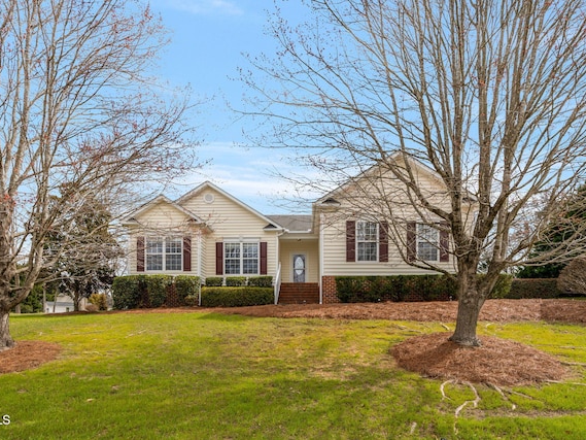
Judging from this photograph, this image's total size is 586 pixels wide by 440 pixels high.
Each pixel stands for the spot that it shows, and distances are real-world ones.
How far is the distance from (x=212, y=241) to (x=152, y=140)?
12.3 meters

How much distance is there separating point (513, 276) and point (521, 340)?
7.71 metres

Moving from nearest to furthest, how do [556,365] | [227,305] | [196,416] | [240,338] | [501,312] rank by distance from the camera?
[196,416] → [556,365] → [240,338] → [501,312] → [227,305]

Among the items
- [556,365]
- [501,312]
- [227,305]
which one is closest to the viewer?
[556,365]

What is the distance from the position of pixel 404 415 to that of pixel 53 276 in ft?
25.3

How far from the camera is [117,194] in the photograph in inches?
402

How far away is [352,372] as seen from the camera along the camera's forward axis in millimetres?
7853

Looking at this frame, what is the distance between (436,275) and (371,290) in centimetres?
247

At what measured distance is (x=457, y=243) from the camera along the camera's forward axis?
8.43 metres

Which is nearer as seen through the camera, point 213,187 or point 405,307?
point 405,307

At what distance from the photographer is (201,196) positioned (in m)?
21.2

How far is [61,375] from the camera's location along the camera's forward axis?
788cm

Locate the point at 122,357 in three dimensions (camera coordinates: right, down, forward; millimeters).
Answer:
(-3289, 2640, 9048)

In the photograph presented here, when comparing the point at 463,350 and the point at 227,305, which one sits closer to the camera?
the point at 463,350

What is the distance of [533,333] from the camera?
35.4 ft

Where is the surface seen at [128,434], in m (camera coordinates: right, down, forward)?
(-2.00, 2.60, 5.70)

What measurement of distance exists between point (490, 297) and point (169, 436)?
1428cm

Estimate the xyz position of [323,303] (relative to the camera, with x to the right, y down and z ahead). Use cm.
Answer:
(114, 307, 1705)

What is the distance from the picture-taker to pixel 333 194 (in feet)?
31.5

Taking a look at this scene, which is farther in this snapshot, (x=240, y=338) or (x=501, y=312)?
(x=501, y=312)

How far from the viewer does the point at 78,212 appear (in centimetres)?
936

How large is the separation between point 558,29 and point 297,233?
15.6 m

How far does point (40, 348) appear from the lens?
9.51 metres
